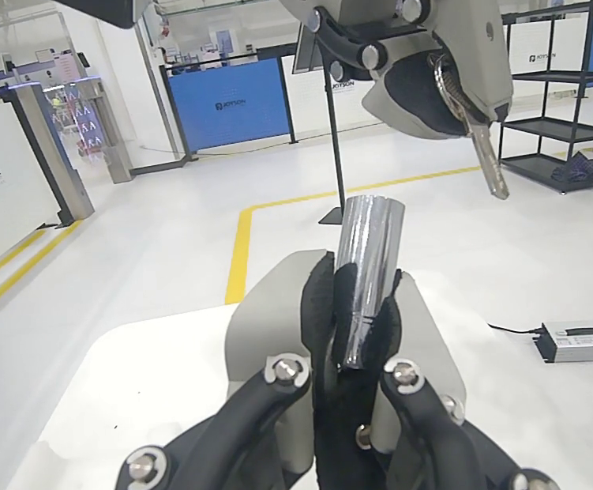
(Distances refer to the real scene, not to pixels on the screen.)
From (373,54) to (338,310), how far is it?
102mm

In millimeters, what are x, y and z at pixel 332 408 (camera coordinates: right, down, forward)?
(10, 45, 100)

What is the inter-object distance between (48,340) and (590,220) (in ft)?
9.631

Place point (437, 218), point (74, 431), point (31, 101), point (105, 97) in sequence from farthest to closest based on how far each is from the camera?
point (105, 97) → point (31, 101) → point (437, 218) → point (74, 431)

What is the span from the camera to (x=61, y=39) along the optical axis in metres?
4.782

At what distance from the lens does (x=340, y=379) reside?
0.332 ft

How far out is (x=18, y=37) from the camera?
475.9 centimetres

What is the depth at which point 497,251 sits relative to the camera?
189.8cm

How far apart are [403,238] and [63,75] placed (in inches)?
178.07

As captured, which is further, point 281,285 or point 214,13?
point 214,13

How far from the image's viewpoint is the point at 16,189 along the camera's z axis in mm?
3104

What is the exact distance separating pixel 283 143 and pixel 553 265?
13.797ft

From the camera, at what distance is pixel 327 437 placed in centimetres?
10.1

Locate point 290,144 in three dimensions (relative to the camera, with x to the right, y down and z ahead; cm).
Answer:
(-6.9, -134.1, 523.7)

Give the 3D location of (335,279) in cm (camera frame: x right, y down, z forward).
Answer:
(1.1, 1.0, 11.0)

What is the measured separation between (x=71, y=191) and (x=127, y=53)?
1.925m

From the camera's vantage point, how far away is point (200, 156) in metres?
5.380

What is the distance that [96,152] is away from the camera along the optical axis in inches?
187.87

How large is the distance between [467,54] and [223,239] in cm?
258.8

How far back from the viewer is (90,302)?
7.056 ft

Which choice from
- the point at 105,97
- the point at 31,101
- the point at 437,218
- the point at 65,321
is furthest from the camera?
the point at 105,97

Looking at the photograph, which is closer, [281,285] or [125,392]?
[281,285]

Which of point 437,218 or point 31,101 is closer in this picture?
point 437,218
